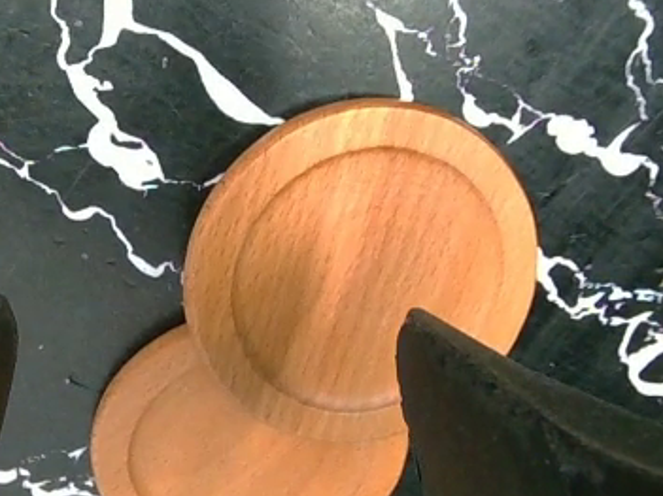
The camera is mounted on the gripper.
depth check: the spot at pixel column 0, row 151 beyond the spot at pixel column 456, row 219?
no
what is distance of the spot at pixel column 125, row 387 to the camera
Roughly 19.0 centimetres from the viewpoint.
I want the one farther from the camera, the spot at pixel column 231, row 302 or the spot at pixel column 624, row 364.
The spot at pixel column 624, row 364.
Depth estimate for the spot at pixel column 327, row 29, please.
About 16.9 centimetres from the camera.
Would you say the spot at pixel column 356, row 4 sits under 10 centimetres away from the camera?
no
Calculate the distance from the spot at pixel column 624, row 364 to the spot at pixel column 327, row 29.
Close to 13.5 centimetres.
